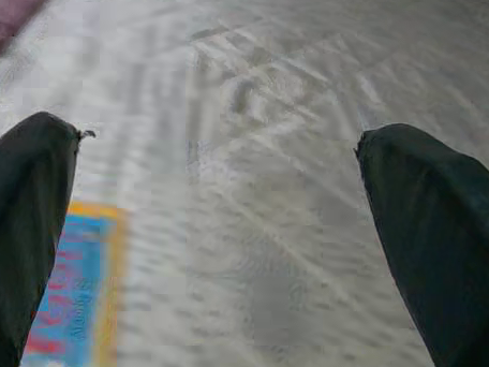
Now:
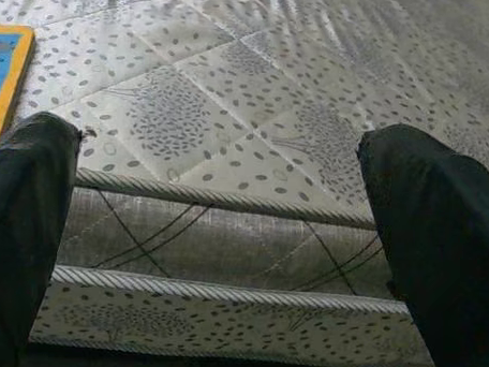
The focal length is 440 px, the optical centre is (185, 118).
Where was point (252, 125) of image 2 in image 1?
[356, 299]
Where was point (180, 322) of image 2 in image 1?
out of view
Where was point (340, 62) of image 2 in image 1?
hidden
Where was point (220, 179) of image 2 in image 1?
out of view
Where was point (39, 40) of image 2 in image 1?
[130, 216]
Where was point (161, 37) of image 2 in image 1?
[248, 194]
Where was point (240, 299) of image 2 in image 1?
out of view
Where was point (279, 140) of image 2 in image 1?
[389, 317]
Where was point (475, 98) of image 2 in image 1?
out of view
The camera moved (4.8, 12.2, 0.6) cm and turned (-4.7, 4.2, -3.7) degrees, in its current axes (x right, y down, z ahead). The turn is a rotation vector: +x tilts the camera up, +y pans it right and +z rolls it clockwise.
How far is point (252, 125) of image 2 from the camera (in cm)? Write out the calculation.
In image 1: (356, 299)
Lens distortion: small
Without the rotation = (356, 299) rotated by (4.7, -4.2, 3.7) degrees = (305, 263)
Shift in y = 263 - 125 = 138 px
Pixels from centre = 263 - 118 = 145 px
Depth = (focal length * move down - pixels from centre * move ahead) / shift = (440 * 12.2 - 145 * 0.6) / 138 = (5368 - 87) / 138 = 5281 / 138 = 38.3 cm
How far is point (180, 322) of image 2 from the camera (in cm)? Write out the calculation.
In image 1: out of view, so can't triangulate
Depth ~ 35.7 cm
